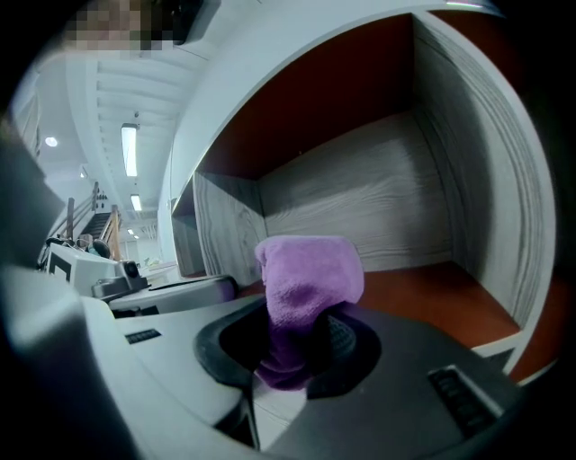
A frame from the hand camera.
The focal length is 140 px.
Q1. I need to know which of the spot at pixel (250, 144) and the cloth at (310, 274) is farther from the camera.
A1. The spot at pixel (250, 144) is deeper.

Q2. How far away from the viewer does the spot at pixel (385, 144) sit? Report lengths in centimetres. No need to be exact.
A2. Around 14 cm.

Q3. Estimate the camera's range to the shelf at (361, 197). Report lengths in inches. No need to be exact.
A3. Somewhere near 6 in.

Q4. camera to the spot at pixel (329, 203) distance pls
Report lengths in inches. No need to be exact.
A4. 8 in or so.

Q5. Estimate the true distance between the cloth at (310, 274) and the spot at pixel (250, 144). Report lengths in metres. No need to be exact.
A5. Around 0.17 m, point to point.

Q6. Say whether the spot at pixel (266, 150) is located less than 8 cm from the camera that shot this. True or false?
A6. False.

